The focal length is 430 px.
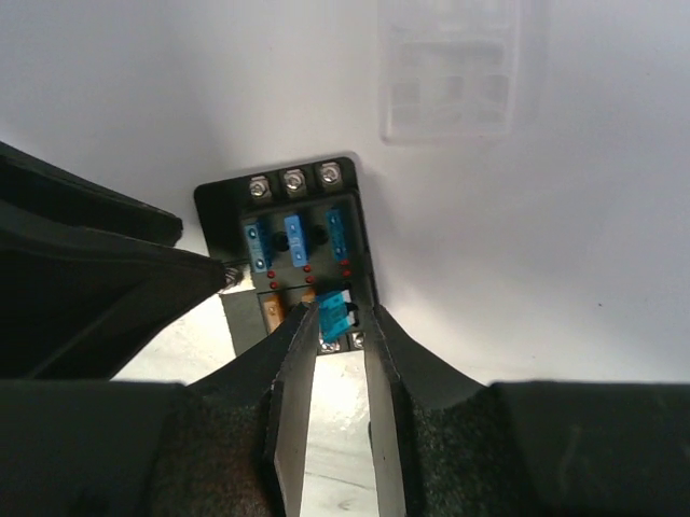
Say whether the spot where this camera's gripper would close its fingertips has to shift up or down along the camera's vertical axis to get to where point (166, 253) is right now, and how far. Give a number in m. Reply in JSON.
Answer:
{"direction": "up", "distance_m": 0.021}

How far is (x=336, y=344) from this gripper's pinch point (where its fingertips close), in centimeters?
4.3

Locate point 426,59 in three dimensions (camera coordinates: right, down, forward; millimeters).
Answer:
(31, -79, 165)

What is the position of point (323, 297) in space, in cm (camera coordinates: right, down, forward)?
(-0.9, 1.4, 16.5)

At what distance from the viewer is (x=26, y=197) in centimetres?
13.4

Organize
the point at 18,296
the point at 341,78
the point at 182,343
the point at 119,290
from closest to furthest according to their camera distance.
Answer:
the point at 18,296 < the point at 119,290 < the point at 341,78 < the point at 182,343

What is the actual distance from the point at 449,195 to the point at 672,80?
0.306 feet

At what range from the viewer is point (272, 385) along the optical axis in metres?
0.076

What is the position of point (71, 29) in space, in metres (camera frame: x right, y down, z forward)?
(-0.115, -0.096, 0.173)

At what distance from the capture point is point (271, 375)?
3.23 inches

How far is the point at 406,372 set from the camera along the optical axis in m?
0.084

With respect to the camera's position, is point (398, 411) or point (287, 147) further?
point (287, 147)

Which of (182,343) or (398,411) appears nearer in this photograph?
(398,411)

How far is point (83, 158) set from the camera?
18.6 cm

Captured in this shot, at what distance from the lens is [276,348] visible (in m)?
0.098

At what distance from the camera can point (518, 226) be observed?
0.586 feet

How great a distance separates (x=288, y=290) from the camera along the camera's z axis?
170 mm

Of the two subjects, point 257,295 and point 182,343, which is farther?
point 182,343

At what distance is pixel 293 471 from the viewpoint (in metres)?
0.093

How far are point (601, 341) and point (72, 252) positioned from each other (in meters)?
0.205

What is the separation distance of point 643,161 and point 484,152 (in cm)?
6.3

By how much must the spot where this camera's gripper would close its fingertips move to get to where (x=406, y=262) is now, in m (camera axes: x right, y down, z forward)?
(0.031, -0.018, 0.037)

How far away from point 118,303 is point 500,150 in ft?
0.499

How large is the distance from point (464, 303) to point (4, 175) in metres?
0.174

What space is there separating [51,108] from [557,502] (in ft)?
0.742

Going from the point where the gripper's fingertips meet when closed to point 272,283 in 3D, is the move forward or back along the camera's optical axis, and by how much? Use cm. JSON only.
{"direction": "forward", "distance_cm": 2.1}

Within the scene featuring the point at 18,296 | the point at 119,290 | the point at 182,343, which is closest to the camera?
the point at 18,296
